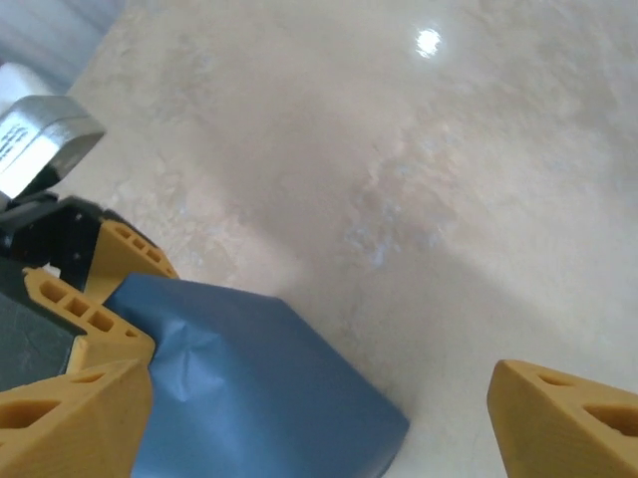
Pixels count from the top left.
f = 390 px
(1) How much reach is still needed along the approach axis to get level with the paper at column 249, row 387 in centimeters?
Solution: approximately 5.6 cm
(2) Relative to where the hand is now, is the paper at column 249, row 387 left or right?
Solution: left
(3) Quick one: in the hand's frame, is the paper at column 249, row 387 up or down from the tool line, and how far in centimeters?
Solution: 6.6 cm down
